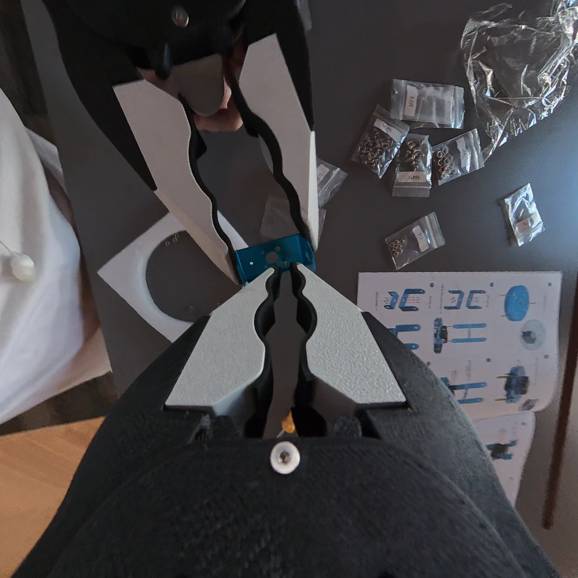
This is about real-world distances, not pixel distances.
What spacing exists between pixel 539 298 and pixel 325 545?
428 mm

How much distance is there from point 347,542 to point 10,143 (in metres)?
0.29

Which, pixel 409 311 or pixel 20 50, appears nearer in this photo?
pixel 409 311

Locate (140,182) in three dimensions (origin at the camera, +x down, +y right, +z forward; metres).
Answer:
(-0.096, -0.134, 0.220)

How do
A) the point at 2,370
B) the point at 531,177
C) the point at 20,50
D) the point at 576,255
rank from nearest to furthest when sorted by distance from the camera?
the point at 2,370 → the point at 531,177 → the point at 576,255 → the point at 20,50

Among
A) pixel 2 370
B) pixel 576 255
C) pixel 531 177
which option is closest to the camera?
pixel 2 370

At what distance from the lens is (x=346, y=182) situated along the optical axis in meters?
0.25

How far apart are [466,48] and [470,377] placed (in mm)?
367

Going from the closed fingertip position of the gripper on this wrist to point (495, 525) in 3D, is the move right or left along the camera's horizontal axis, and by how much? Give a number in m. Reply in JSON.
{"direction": "right", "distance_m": 0.039}

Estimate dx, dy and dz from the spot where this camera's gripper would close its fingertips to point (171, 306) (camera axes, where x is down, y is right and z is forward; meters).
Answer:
(0.030, -0.116, 0.089)

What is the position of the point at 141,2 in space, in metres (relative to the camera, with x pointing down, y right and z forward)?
(-0.107, -0.055, 0.091)

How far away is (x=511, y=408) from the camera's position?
329 mm

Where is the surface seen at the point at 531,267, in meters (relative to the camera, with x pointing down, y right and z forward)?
(-0.028, 0.311, 0.311)

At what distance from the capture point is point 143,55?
0.345 feet

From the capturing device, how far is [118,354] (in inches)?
9.52

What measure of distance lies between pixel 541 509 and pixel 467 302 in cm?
40.9

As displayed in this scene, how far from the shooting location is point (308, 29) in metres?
0.22

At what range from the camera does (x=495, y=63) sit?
0.832 ft

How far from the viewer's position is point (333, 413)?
6.9 cm

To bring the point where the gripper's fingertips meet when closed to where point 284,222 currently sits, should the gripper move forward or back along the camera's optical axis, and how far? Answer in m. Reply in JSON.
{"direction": "forward", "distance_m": 0.094}

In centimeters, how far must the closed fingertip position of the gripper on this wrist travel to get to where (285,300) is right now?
11.2

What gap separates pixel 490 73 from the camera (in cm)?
25.5

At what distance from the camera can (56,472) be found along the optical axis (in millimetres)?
1331

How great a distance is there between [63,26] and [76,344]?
0.806ft

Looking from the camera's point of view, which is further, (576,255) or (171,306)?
(576,255)

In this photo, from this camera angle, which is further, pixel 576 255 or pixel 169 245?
pixel 576 255

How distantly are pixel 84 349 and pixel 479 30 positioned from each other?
1.699 feet
